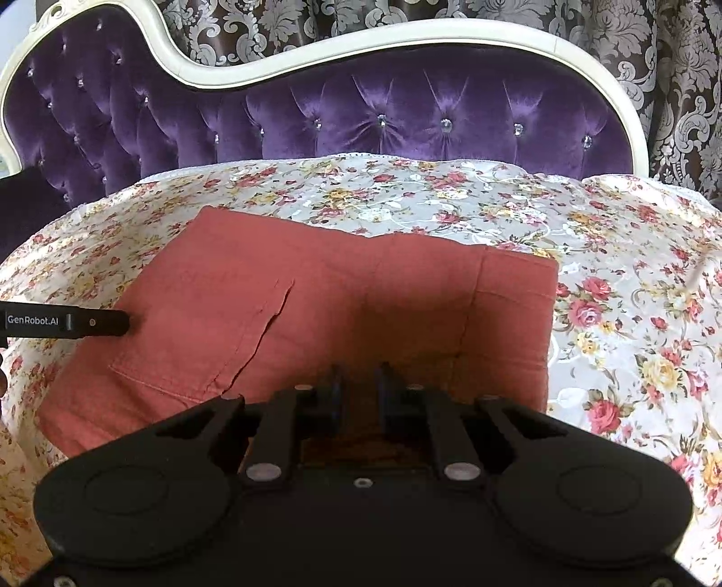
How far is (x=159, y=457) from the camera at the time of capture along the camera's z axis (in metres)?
0.05

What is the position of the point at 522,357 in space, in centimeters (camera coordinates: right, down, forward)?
(7.0, 2.7, 13.7)

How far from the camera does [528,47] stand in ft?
1.04

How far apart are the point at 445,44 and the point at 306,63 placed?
0.683 ft

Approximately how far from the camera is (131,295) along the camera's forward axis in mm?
219

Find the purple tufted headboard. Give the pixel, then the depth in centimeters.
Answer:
[406, 122], 40.4 centimeters

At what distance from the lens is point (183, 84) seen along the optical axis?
46.5 centimetres

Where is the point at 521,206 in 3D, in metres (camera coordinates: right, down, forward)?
(0.155, -0.091, 0.304)

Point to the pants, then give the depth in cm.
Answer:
(361, 294), 18.4 cm

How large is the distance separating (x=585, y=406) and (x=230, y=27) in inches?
28.74

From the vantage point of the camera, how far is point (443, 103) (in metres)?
0.38

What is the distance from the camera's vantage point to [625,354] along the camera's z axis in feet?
0.52

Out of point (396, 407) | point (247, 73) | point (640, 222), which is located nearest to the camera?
point (396, 407)

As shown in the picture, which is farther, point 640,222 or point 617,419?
point 640,222

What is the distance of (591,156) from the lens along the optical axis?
1.172 ft

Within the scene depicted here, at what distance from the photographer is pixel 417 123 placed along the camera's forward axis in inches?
15.79

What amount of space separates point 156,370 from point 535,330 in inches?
7.97
